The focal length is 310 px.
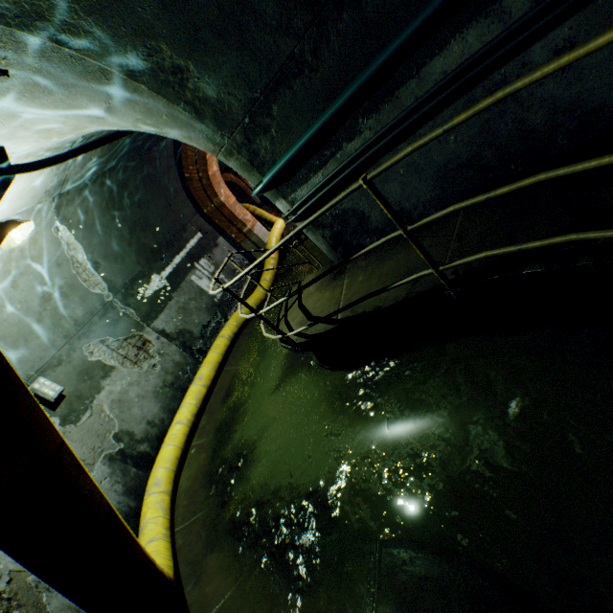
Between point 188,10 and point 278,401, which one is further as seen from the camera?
point 278,401

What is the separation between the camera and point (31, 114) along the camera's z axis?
292 cm

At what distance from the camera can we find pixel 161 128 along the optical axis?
3473 millimetres

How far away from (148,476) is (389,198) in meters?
5.85

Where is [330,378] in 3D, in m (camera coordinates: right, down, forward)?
(0.36, 1.07, 4.55)

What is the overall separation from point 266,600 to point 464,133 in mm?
4877

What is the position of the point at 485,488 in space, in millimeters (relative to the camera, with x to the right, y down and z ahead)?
(1413, 1435, 2424)

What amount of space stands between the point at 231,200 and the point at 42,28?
7.82 metres

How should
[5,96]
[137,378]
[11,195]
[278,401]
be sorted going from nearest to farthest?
[5,96]
[11,195]
[278,401]
[137,378]

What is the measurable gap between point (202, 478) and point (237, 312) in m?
4.23

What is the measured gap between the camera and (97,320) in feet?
20.2

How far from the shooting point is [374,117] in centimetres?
313

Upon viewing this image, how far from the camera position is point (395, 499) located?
2.88m

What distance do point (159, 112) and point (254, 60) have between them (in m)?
1.15

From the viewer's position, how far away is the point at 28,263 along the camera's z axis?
197 inches

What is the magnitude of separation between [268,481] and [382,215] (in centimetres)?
393

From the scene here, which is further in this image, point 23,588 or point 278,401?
point 278,401

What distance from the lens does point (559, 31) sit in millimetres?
2178

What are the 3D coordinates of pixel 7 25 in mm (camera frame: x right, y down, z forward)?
(-2153, -2022, 2205)

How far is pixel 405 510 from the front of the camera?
274cm

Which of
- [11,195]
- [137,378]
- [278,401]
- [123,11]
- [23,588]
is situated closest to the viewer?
[123,11]

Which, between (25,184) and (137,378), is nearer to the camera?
(25,184)

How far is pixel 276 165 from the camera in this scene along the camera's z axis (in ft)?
12.0
